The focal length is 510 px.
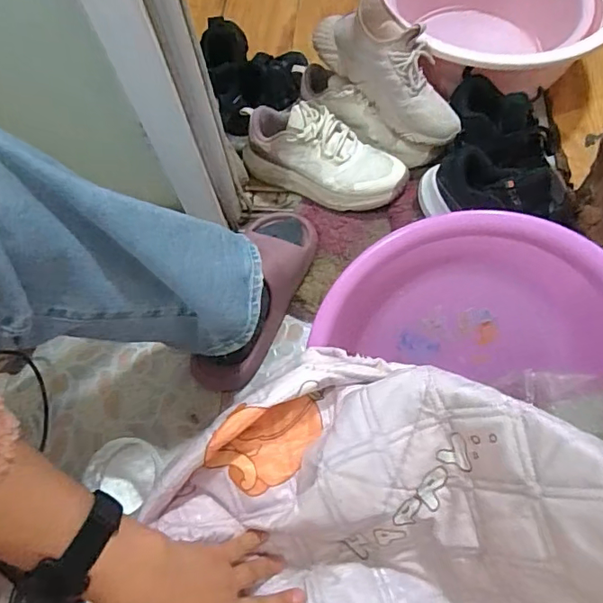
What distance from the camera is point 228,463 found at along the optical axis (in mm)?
511

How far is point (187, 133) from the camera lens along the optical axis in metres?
0.519

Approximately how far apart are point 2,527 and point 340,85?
646mm

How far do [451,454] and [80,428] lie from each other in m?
0.478

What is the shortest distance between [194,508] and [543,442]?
0.320 meters

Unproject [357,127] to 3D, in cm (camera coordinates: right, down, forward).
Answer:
(8.5, -26.4, 75.4)

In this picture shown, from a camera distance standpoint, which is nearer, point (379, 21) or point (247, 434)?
point (247, 434)

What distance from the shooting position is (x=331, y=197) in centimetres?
73.1

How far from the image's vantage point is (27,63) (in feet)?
1.570

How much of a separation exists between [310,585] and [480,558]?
0.152m

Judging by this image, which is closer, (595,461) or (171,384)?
(595,461)

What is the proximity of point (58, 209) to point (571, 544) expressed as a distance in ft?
1.460

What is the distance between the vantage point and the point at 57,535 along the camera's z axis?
1.119 ft

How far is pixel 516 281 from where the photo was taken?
0.590 metres

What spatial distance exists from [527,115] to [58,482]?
66.3 cm

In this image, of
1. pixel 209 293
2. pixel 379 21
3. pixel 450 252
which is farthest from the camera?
pixel 379 21

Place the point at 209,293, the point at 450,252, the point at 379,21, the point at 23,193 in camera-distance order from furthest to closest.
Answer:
the point at 379,21
the point at 450,252
the point at 209,293
the point at 23,193

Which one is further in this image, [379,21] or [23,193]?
[379,21]

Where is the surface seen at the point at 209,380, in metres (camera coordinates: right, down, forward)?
(-0.122, 0.101, 0.685)

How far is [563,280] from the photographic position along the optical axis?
0.570 metres

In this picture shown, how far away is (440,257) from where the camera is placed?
58.2 cm

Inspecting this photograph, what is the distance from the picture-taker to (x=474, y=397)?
0.423m

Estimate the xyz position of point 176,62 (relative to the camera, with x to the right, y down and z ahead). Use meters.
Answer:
(-0.120, -0.230, 0.472)
